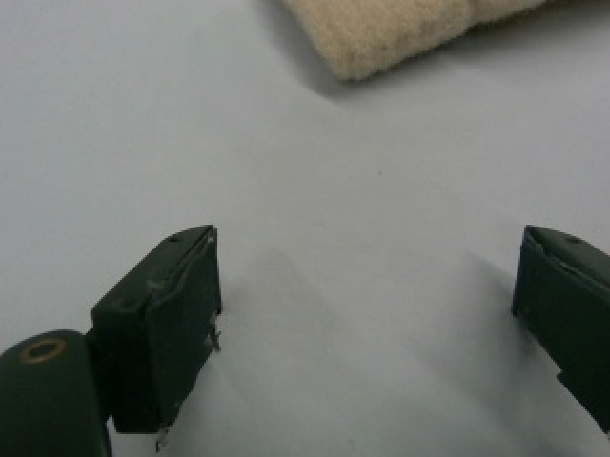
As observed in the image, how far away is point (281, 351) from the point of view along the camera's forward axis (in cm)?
10.5

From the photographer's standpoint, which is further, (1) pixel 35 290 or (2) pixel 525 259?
(1) pixel 35 290

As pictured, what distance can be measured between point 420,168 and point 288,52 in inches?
2.63

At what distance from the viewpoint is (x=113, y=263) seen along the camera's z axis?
0.118 m

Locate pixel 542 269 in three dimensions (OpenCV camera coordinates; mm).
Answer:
(47, 8, 79)

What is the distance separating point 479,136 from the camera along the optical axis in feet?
0.432

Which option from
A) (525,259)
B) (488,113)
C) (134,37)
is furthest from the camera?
(134,37)

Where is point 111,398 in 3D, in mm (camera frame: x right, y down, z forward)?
(-31, 28, 68)

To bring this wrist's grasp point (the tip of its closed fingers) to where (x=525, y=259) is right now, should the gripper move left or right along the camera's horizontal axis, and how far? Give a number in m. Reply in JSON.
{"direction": "right", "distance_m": 0.030}

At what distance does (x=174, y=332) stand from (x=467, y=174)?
97mm

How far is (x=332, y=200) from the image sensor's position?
0.123m

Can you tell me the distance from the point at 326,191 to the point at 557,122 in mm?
82

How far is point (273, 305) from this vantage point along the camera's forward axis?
11.0 cm

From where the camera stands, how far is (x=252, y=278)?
0.374 ft

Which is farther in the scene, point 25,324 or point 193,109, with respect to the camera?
point 193,109

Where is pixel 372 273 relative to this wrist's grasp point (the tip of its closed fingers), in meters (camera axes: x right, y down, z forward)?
(0.002, 0.004, 0.001)

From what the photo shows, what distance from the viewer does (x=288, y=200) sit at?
0.406ft

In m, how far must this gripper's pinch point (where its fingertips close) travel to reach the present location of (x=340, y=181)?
0.028

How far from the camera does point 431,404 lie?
0.322ft

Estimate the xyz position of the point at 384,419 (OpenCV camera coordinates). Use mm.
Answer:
(19, 46, 97)

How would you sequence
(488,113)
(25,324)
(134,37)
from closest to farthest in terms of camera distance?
1. (25,324)
2. (488,113)
3. (134,37)

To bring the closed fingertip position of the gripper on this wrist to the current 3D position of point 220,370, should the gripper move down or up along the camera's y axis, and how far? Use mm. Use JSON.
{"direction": "down", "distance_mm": 27}

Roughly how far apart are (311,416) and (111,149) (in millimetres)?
101

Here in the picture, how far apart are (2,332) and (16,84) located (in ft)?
0.291

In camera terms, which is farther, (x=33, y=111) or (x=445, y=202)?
(x=33, y=111)

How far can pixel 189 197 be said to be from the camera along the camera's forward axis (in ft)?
0.414

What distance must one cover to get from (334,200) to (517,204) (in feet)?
0.181
